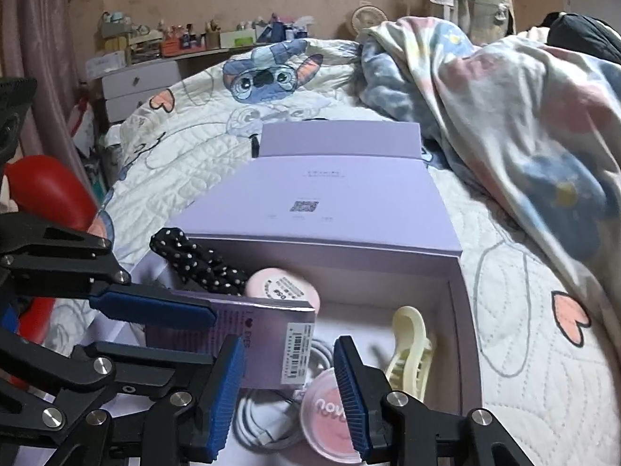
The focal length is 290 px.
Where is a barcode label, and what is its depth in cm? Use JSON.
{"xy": [298, 332], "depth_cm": 14.9}
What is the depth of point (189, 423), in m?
0.07
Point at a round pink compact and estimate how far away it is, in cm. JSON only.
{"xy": [321, 413], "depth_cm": 13.6}
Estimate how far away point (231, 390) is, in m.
0.09
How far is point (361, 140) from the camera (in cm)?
34.8
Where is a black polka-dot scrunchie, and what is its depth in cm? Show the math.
Pixel: (198, 264)
Edge pixels: (187, 281), (207, 249)
Size in the image = sqrt((207 - 187)**2 + (281 - 249)**2) = 38 px
Actual size ~ 2.6 cm
Distance = focal length * actual size / size in the image = 290 * 2.6 / 38 = 19.8 cm
